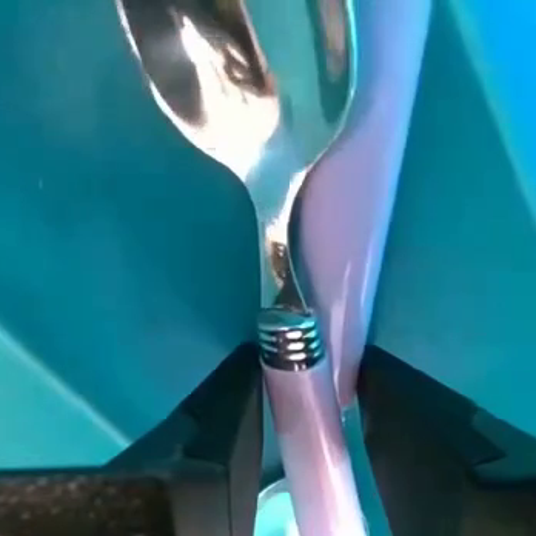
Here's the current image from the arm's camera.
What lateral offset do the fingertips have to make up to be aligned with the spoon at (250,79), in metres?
Left by 0.015 m
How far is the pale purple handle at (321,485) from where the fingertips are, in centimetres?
2.6 cm
